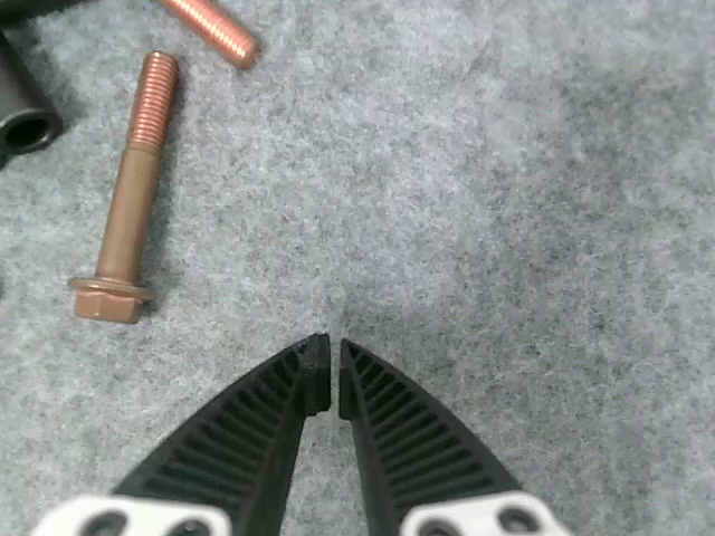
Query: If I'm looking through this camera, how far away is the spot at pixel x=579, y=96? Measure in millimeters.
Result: 146 millimeters
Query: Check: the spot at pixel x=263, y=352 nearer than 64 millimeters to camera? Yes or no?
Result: No
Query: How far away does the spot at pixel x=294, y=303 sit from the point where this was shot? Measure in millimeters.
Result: 139 millimeters
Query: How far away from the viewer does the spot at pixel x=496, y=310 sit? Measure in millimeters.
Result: 140 millimeters
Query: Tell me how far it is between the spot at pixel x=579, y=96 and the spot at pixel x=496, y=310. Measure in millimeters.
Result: 67 millimeters
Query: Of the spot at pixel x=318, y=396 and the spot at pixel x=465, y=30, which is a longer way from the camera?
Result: The spot at pixel x=465, y=30
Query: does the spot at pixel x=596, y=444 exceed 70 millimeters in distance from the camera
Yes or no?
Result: Yes
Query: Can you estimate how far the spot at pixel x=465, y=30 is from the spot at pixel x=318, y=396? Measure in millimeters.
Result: 111 millimeters
